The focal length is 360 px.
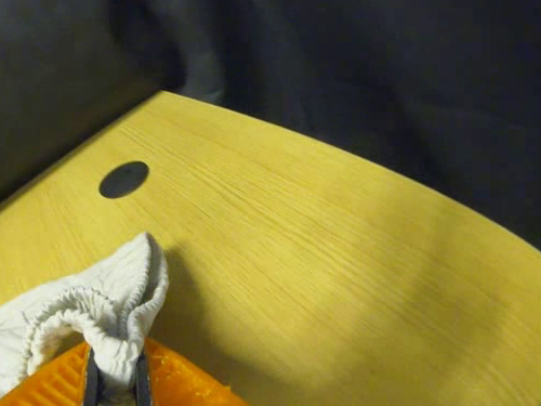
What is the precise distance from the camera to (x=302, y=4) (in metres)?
0.420

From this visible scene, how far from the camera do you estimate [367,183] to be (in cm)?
26.8

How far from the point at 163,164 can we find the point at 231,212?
0.108 meters

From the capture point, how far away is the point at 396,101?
447 mm

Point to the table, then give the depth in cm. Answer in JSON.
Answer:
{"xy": [347, 287], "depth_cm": 20.7}

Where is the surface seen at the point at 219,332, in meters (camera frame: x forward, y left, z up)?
(0.193, 0.025, -0.086)

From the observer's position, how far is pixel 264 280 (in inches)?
8.60

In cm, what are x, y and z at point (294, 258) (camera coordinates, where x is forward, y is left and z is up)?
(22.9, -1.8, -4.0)

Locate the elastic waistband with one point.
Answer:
(94, 317)

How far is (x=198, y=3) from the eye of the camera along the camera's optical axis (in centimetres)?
42.9

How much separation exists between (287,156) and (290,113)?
30.3cm

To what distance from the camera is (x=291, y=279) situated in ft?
0.712

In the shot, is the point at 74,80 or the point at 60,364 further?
the point at 74,80

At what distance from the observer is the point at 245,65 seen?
1.733ft

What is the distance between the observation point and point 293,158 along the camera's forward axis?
0.986 feet

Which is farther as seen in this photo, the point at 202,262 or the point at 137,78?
the point at 137,78

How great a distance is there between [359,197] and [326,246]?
0.176 ft

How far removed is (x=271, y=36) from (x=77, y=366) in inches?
21.08

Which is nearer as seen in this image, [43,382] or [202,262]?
[43,382]
